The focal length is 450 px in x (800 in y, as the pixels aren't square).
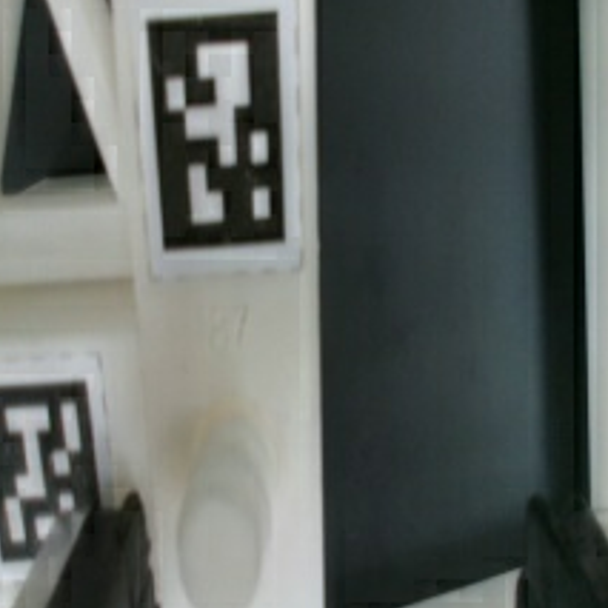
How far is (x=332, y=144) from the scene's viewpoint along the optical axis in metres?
0.168

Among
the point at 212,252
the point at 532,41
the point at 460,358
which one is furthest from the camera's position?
the point at 460,358

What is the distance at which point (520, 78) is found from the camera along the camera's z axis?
0.165m

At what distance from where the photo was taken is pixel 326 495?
19.4 cm

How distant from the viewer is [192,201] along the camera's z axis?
0.074m

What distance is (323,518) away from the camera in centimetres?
19.6

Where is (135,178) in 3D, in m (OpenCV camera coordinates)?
(-0.027, -0.011, 0.073)

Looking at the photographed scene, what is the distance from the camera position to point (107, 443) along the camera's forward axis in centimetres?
8.1

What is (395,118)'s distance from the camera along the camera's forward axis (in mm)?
167

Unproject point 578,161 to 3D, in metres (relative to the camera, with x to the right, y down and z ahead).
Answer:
(0.103, -0.030, 0.170)

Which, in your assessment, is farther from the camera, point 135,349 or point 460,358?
point 460,358

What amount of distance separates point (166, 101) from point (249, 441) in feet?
0.111

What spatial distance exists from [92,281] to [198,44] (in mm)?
34

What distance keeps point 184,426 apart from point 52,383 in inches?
0.92

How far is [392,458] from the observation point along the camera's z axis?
191mm

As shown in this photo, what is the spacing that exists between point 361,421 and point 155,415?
4.73 inches

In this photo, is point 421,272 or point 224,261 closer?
point 224,261

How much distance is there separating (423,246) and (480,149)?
29mm

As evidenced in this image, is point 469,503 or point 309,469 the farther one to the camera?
point 469,503

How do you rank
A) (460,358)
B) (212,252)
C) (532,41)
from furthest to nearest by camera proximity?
(460,358) → (532,41) → (212,252)

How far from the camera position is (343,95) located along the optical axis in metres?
0.165

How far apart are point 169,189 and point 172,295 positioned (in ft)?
0.033

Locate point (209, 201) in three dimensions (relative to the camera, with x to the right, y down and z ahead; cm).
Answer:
(-1.5, -0.9, 7.4)
